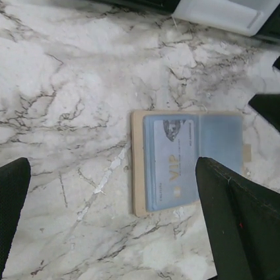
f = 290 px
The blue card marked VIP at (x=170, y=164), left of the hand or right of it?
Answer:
right
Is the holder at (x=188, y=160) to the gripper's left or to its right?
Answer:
right
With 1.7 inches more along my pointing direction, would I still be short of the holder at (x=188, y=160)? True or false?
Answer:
true
